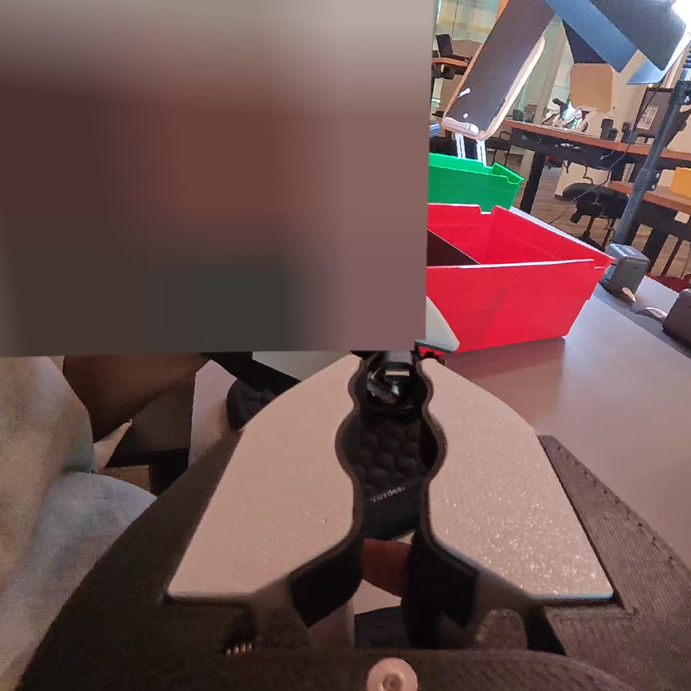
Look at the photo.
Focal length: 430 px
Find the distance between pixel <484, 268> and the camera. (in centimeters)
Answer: About 38.4 cm.
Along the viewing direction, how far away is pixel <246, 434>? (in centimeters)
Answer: About 9.5 cm.
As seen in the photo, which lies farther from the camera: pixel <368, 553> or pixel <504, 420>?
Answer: Pixel <368, 553>.
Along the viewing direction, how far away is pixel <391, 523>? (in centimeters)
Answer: About 24.5 cm.
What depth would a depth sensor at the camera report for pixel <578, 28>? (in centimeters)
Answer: About 88.2 cm.
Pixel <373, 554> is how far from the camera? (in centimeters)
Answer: About 23.3 cm.
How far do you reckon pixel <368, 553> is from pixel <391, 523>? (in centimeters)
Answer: About 2.3 cm.
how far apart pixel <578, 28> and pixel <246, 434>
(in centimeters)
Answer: About 112.6 cm.
